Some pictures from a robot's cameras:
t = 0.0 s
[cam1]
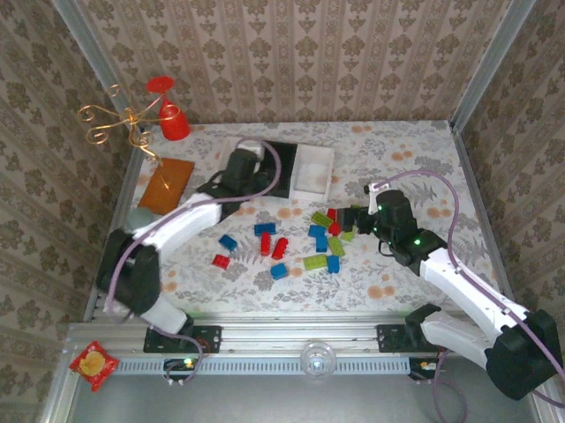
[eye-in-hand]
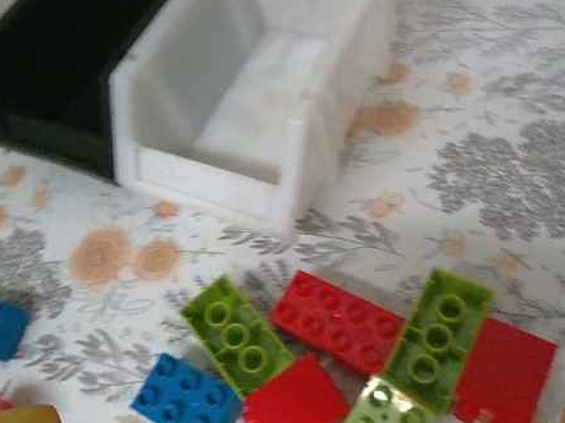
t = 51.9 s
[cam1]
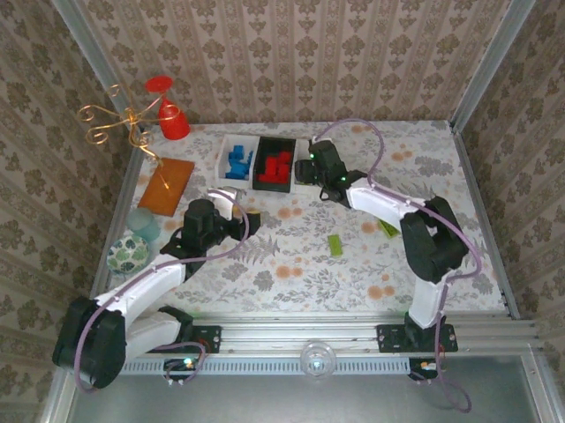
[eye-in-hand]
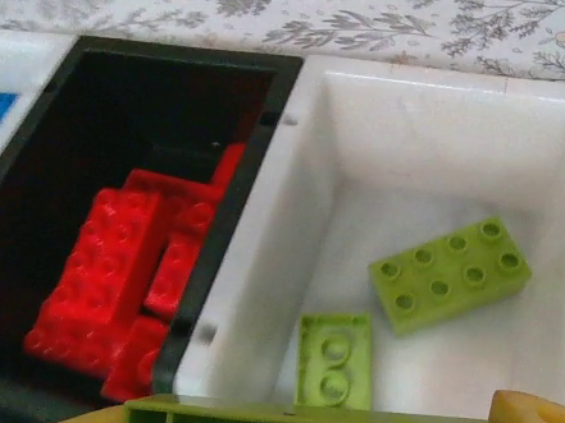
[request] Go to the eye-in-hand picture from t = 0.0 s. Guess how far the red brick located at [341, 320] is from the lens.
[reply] About 246 millimetres.
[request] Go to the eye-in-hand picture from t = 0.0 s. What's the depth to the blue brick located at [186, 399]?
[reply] Roughly 242 millimetres.
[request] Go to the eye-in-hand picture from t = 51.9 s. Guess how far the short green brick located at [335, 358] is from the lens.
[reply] I'd say 213 millimetres.
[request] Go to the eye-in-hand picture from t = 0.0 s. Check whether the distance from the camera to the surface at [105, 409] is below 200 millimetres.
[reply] no
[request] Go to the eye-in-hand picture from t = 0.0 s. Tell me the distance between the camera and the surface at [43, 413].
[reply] I'd say 88 millimetres.
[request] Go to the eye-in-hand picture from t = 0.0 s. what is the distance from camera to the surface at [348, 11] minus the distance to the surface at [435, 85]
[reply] Around -60 millimetres, I think.
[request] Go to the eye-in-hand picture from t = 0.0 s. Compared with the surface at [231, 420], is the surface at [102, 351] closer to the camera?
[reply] no
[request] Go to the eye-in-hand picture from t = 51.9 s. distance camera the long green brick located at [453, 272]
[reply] Roughly 211 millimetres.
